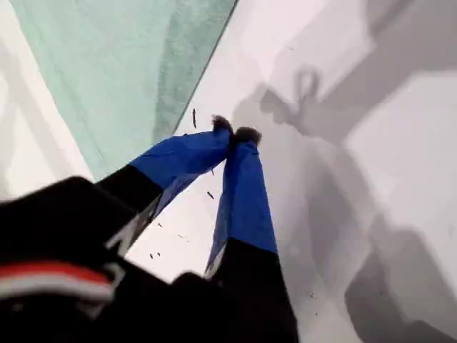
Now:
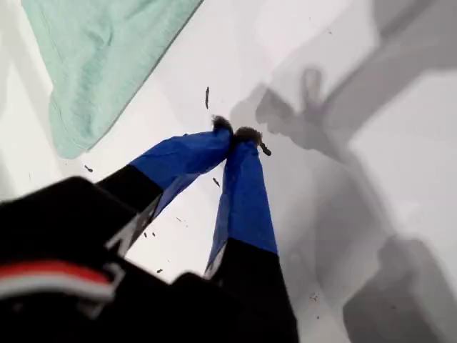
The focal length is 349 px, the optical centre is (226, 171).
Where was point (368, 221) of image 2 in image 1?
[357, 210]
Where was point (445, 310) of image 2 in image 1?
[436, 288]
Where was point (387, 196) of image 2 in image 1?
[371, 184]
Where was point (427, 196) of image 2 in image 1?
[406, 180]
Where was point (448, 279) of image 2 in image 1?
[435, 257]
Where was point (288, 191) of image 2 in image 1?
[283, 189]
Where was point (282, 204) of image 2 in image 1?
[279, 202]
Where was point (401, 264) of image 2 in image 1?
[391, 247]
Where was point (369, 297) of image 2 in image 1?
[365, 283]
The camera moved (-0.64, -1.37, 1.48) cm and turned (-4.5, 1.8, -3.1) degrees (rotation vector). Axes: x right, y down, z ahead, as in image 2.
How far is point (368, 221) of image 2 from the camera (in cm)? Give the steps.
Match in image 1: (357, 210)
Lens distortion: small
Corrected for the turn = (357, 210) rotated by (4.5, -1.8, 3.1) degrees = (342, 189)
Shift in y = 189 − 221 = -32 px
Pixels from centre = 189 − 171 = 18 px
Depth = (focal length × move down − pixels from centre × move ahead) ÷ shift = (349 × (-1.37) − 18 × 1.48) ÷ (-32) = (-478.13 − 26.64) ÷ (-32) = -504.77 ÷ (-32) = 15.8 cm
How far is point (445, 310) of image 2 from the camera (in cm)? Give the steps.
Match in image 1: (436, 288)
Lens distortion: small
Corrected for the turn = (436, 288) rotated by (4.5, -1.8, 3.1) degrees = (411, 267)
Shift in y = 267 − 310 = -43 px
Pixels from centre = 267 − 171 = 96 px
Depth = (focal length × move down − pixels from centre × move ahead) ÷ shift = (349 × (-1.37) − 96 × 1.48) ÷ (-43) = (-478.13 − 142.08) ÷ (-43) = -620.21 ÷ (-43) = 14.4 cm
